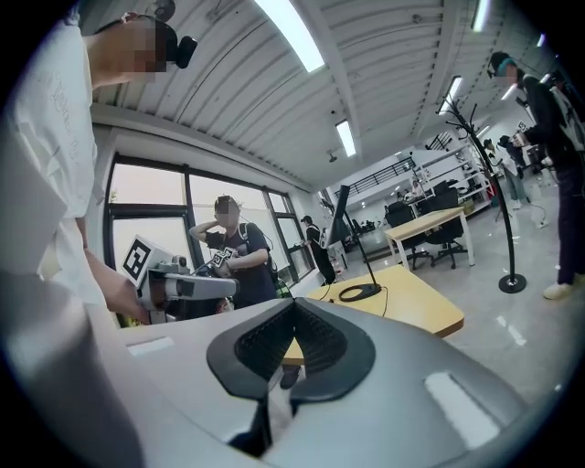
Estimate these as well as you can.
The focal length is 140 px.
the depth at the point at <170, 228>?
It's about 3.9 ft away.
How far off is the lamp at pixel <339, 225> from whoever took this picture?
Somewhere near 2.0 ft.
